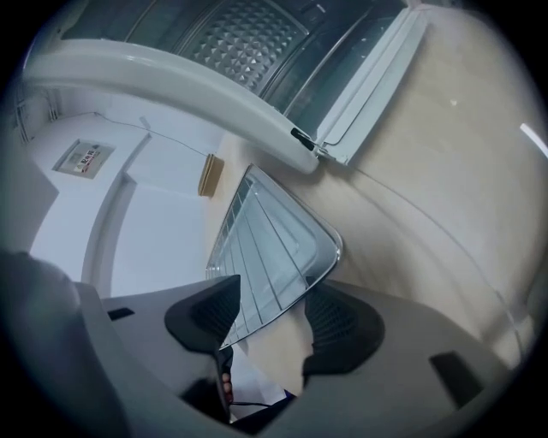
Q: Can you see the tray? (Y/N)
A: Y
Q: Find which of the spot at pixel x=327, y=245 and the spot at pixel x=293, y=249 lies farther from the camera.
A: the spot at pixel x=293, y=249
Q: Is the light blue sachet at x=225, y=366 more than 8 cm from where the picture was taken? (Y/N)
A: can't see any light blue sachet
